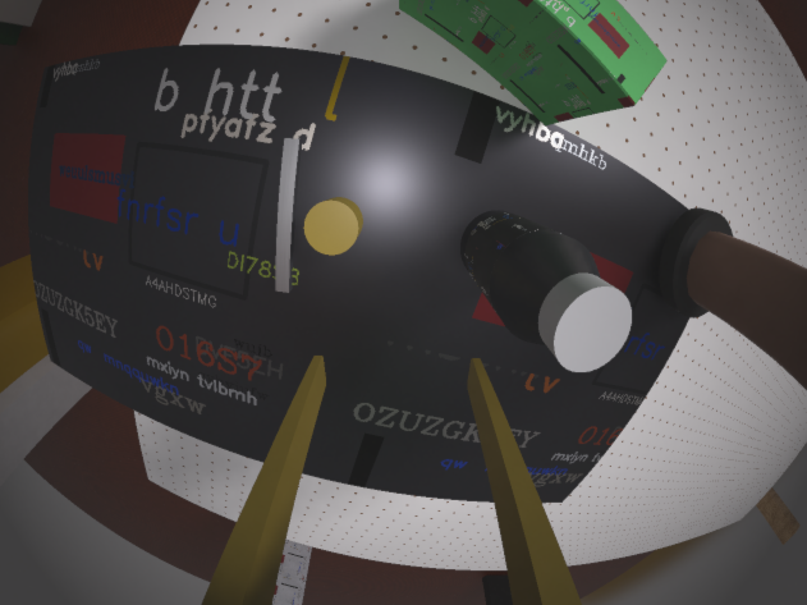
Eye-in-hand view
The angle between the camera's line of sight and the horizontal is 68°.
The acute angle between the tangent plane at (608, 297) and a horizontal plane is 0°.
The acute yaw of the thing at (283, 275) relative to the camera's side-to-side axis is 82°.
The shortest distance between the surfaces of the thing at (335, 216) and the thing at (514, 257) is 0.059 m.
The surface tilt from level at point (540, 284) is 66°.
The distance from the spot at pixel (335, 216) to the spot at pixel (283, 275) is 0.056 m.
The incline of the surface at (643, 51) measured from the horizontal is 0°.
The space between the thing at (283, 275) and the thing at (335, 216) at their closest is 0.012 m.
